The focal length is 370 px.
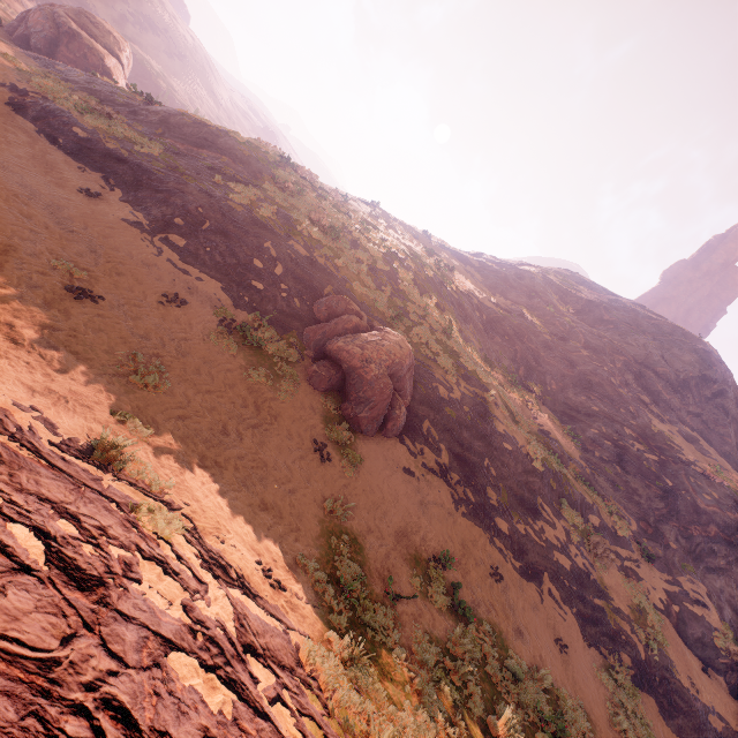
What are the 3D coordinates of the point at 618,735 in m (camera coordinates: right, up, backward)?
(6.65, -9.76, -9.84)

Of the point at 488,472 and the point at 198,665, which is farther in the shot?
the point at 488,472

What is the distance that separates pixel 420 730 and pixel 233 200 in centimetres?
1724

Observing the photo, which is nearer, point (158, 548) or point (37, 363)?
point (158, 548)

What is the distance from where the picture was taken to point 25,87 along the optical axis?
14602 millimetres

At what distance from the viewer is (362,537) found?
8648 mm

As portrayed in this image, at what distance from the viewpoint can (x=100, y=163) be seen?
14.1 metres

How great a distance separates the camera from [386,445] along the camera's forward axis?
12352 mm

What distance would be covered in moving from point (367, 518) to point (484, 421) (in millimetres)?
8527

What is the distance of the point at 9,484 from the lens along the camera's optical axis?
10.3 ft

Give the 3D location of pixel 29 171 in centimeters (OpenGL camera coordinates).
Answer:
(-1022, 595, -1110)

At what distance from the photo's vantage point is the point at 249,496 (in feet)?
23.2

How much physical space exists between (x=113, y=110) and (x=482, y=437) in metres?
23.2

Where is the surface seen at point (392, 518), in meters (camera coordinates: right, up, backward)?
(0.65, -4.08, -10.08)

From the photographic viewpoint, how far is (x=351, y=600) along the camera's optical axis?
6512 mm

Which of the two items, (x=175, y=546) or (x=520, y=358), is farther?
(x=520, y=358)

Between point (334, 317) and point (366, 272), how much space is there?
214 inches

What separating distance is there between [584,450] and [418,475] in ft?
48.0

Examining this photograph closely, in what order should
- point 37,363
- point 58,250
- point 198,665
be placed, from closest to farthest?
1. point 198,665
2. point 37,363
3. point 58,250

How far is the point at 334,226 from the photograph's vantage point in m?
18.7

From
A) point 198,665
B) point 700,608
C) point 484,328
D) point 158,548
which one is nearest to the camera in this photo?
point 198,665

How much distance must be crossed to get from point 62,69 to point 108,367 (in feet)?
74.4

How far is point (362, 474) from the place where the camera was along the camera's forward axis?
1062 centimetres
